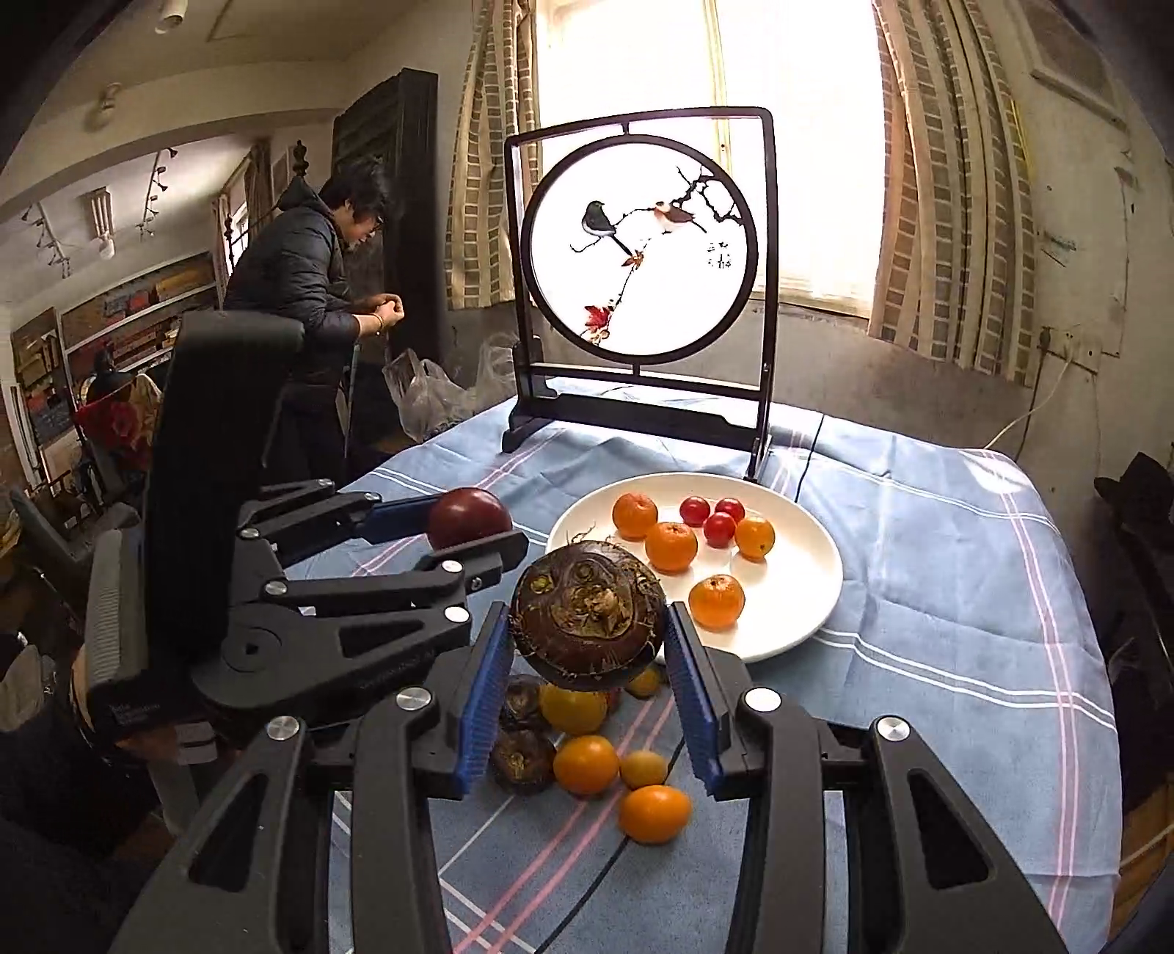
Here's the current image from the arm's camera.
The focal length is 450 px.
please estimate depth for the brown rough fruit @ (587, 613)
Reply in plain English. The brown rough fruit @ (587, 613) is at a depth of 10.6 cm.
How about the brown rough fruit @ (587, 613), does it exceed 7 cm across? nope
